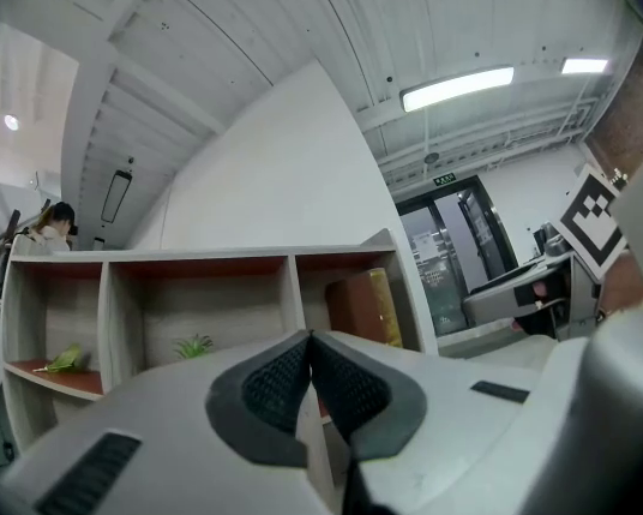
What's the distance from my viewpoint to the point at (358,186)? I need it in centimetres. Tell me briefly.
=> Measured from the camera, the point at (358,186) is 62.5 centimetres away.
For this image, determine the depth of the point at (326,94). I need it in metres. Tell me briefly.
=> The depth of the point at (326,94) is 0.801 metres.
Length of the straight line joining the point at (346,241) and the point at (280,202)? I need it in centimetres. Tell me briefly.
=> The distance separating the point at (346,241) and the point at (280,202) is roughly 37.2 centimetres.
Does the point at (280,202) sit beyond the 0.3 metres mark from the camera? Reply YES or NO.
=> YES
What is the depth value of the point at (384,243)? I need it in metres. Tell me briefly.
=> From where the picture was taken, the point at (384,243) is about 0.435 metres away.
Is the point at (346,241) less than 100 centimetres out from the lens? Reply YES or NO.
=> YES
